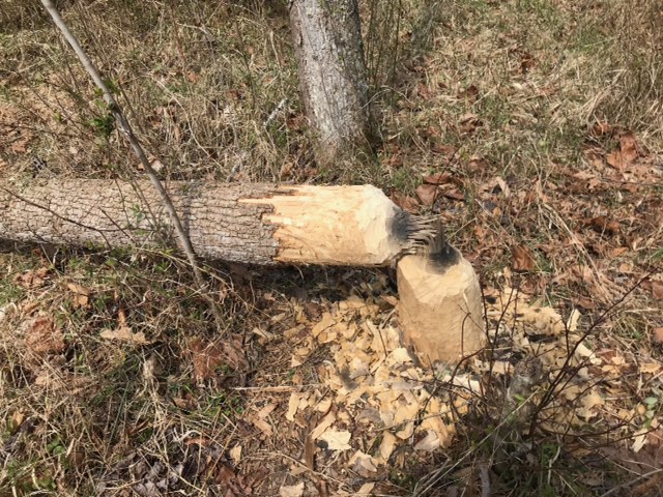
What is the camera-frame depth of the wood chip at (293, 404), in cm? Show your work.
Opposite edges: (296, 392), (290, 421)
Physical span across the view: about 14.3 cm
Apparent span = sqrt((296 - 290)^2 + (421 - 392)^2) = 30 px
Focal length: about 480 px
Distance from the camera = focal length * physical span / apparent span = 480 * 14.3 / 30 = 228.8 cm
